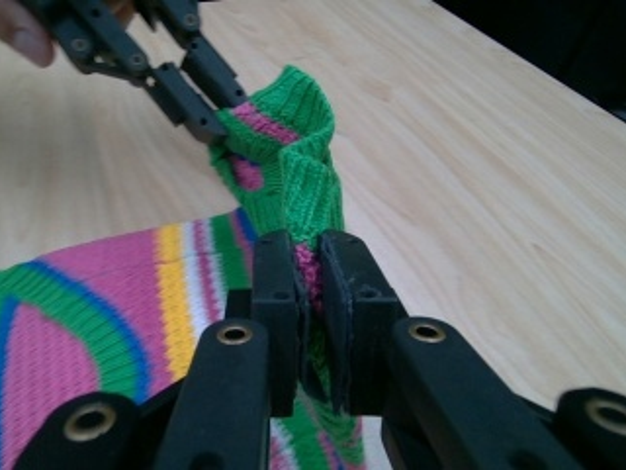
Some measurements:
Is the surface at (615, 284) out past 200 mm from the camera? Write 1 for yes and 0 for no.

1

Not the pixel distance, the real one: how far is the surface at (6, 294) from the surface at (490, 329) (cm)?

Straight line: 25.5 cm.

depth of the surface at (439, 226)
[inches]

Roughly 11.1 in from the viewpoint.

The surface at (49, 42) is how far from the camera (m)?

I'd estimate 0.166 m.

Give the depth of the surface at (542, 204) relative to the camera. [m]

0.307 m.

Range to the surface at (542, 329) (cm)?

Looks like 23.8 cm.

